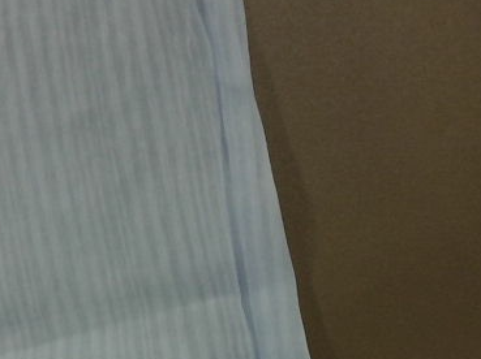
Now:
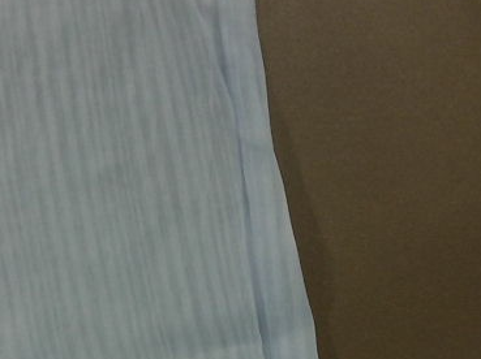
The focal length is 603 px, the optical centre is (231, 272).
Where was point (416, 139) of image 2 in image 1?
[402, 81]
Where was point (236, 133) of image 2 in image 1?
[214, 75]
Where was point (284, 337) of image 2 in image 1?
[265, 289]
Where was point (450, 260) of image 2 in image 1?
[437, 207]
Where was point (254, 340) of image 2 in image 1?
[234, 292]
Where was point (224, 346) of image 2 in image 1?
[202, 299]
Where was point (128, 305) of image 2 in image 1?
[102, 256]
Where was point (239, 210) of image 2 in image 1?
[217, 156]
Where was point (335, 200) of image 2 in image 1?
[318, 146]
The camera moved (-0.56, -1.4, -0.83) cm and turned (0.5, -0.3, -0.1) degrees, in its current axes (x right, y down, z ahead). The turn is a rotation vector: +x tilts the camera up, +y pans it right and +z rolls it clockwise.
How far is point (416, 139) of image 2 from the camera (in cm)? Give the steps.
Same point in image 1: (402, 81)
Lens distortion: small
Corrected for the turn = (402, 81) rotated by (-0.5, 0.3, 0.1) degrees = (405, 87)
Parallax in y = 87 - 139 = -52 px
Pixels from centre = 87 - 272 = -185 px
Depth = (focal length × move down - pixels from centre × move ahead) / parallax = (603 × (-1.4) - (-185) × (-0.83)) / (-52) = (-844.2 - 153.55) / (-52) = -997.75 / (-52) = 19.2 cm
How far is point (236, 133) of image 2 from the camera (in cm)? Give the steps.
Same point in image 1: (214, 75)
Lens distortion: small
Corrected for the turn = (214, 75) rotated by (-0.5, 0.3, 0.1) degrees = (218, 81)
Parallax in y = 81 - 133 = -52 px
Pixels from centre = 81 - 272 = -191 px
Depth = (focal length × move down - pixels from centre × move ahead) / parallax = (603 × (-1.4) - (-191) × (-0.83)) / (-52) = (-844.2 - 158.53) / (-52) = -1002.73 / (-52) = 19.3 cm
